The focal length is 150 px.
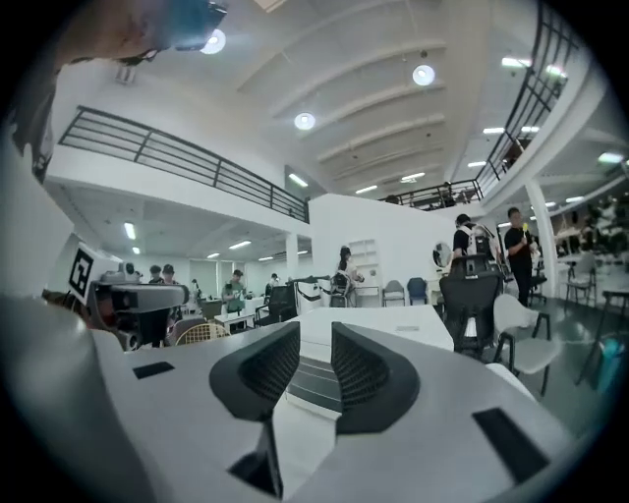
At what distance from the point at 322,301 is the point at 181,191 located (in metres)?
3.462

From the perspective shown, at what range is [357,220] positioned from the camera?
3843mm

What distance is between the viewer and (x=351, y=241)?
150.97 inches

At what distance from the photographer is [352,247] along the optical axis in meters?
3.794

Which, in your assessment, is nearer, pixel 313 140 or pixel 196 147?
pixel 196 147

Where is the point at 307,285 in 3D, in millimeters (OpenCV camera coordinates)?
(-169, 731, 3088)

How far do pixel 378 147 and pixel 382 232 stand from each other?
3803 millimetres

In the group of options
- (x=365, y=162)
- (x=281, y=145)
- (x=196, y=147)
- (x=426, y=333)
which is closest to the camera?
(x=426, y=333)

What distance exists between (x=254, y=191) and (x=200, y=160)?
1.380 m

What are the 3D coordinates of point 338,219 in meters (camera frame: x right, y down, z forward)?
(0.660, -0.884, 4.083)

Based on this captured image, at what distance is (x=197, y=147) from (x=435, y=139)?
7188mm

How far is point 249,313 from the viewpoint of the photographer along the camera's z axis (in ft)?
8.662

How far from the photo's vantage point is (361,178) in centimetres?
659.8

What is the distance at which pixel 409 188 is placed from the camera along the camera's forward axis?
6287 mm

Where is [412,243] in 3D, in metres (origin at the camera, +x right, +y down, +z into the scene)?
(2.352, -0.190, 3.215)

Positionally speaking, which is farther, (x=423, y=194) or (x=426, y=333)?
(x=423, y=194)

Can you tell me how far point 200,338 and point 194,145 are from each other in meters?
3.045

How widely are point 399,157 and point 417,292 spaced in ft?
17.603

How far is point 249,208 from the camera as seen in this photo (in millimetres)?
2858

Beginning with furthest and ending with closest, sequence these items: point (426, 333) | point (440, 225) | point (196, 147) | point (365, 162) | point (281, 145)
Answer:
1. point (365, 162)
2. point (281, 145)
3. point (440, 225)
4. point (196, 147)
5. point (426, 333)

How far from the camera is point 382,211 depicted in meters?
3.587

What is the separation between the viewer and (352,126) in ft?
13.156

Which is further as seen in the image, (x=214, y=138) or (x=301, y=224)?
(x=301, y=224)
